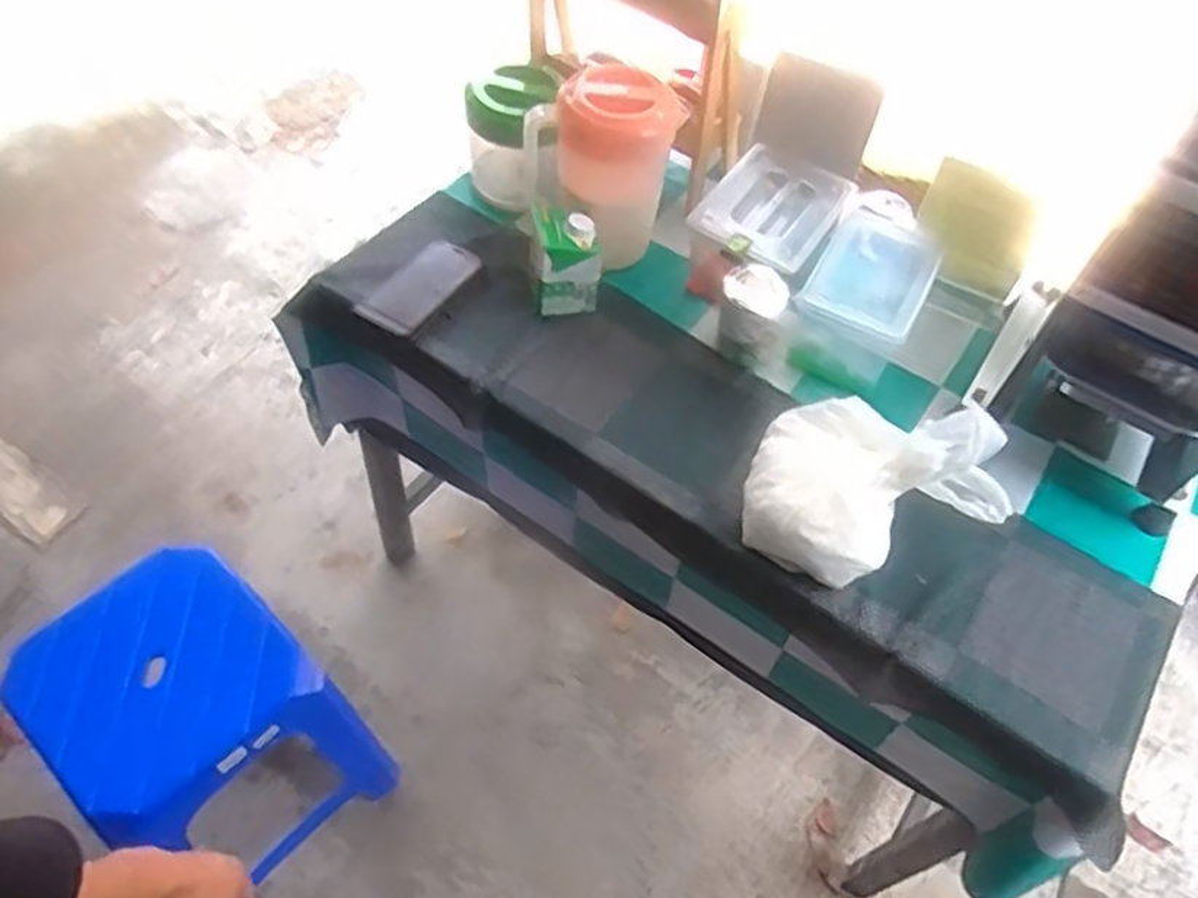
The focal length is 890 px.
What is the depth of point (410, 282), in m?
1.050
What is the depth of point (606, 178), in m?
0.980
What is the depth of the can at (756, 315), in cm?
102.3
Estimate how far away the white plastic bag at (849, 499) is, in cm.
87.7
